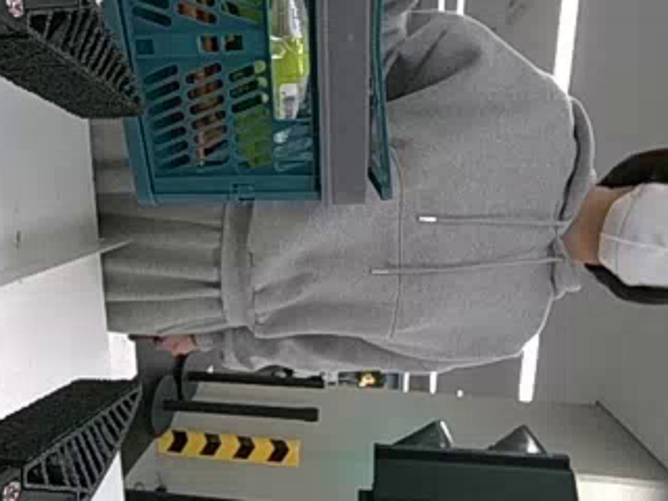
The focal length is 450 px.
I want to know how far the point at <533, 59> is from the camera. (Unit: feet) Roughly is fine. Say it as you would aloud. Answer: Fifteen feet
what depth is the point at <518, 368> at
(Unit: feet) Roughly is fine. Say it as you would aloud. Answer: Fifteen feet
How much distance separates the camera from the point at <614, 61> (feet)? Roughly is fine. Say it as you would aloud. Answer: Ten feet
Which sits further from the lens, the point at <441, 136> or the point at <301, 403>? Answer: The point at <301, 403>
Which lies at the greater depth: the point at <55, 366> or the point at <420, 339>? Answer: The point at <420, 339>
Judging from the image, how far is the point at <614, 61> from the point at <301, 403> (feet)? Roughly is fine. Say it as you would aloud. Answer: Ten feet
